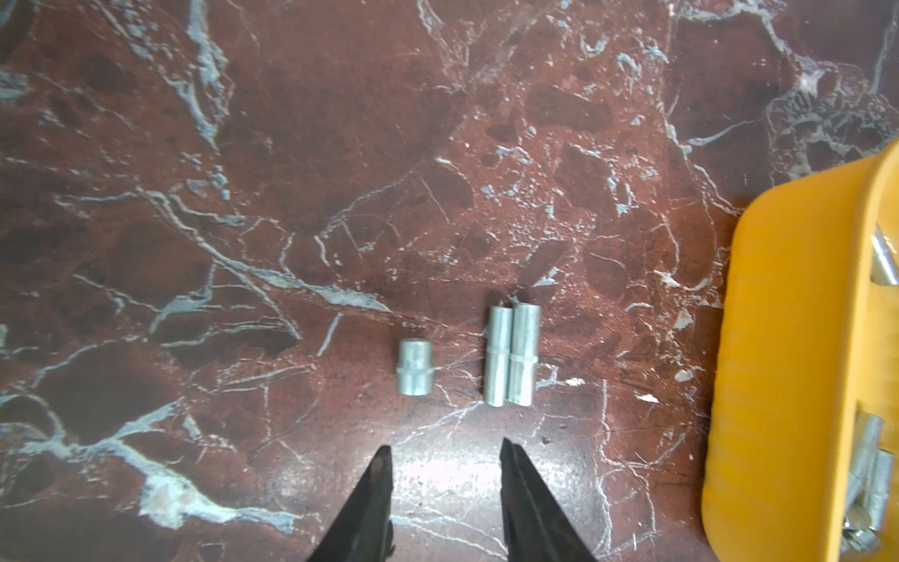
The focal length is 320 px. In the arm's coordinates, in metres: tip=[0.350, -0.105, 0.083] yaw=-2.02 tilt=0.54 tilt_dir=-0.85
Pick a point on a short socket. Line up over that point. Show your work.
Short socket: at (413, 367)
Going straight down, the gripper lands at: (423, 400)
Gap right in the picture ≈ -0.005 m
Gap up in the picture ≈ 0.014 m
Picture right, in the arm's axes = (cos(yaw), sin(yaw)) = (cos(-2.02), sin(-2.02)) = (-0.434, -0.901)
Picture up, in the arm's axes = (-sin(yaw), cos(yaw)) = (0.901, -0.434)
Move = gap right × picture right + gap up × picture up = -0.005 × (-0.434, -0.901) + 0.014 × (0.901, -0.434) = (0.015, -0.002) m
Goal = tip + move = (0.350, -0.105) + (0.015, -0.002) = (0.365, -0.107) m
Distance to move = √(0.015² + (-0.002)²) = 0.015 m
Already lined up (within 0.02 m)? 0.015 < 0.02, so yes
